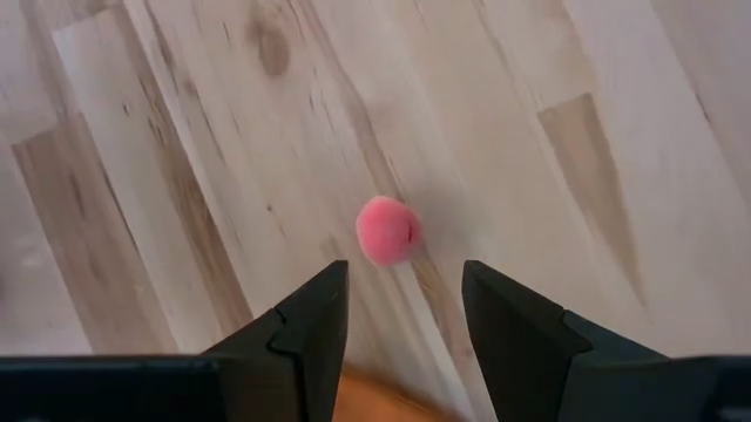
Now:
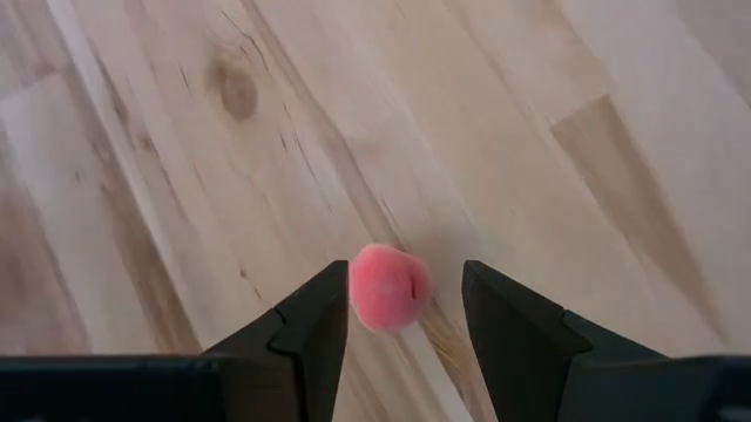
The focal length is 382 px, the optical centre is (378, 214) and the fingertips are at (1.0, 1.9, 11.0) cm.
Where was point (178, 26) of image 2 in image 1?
out of view
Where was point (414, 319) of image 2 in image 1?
[407, 259]
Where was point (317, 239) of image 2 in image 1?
[332, 187]
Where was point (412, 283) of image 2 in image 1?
[409, 230]
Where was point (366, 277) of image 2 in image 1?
[372, 222]
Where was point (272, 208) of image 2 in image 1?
[297, 156]
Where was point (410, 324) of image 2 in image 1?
[403, 262]
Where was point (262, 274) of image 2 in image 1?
[285, 211]
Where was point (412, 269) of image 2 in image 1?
[409, 218]
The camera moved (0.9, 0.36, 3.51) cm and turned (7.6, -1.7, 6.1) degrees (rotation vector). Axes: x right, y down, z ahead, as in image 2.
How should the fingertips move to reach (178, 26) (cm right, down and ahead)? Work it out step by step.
Match in image 1: out of view, so can't triangulate
Estimated depth ≈ 19.2 cm
Right of the camera ≈ -10.2 cm
Down from the camera ≈ -9.6 cm
From the fingertips = (right, down, depth) - fingertips = (-10.2, -9.6, 19.2) - (1.0, 1.9, 11.0) = (-11.2, -11.5, 8.2) cm
Would closing now pinch that exact spot? no
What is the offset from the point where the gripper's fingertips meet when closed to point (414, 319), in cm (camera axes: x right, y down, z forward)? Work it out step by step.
Match in image 1: (407, 259)
Lens distortion: small, but there's too little parallax to triangulate reliably
Estimated depth ≈ 15.0 cm
Right of the camera = (x - centre x) * depth / focal length = (414 - 378) * 15.0 / 382 = 1.4 cm
Down from the camera = (y - centre y) * depth / focal length = (319 - 214) * 15.0 / 382 = 4.1 cm
From the fingertips = (right, down, depth) - fingertips = (1.4, 4.1, 15.0) - (1.0, 1.9, 11.0) = (0.4, 2.2, 4.0) cm
Would closing now pinch that exact spot? no
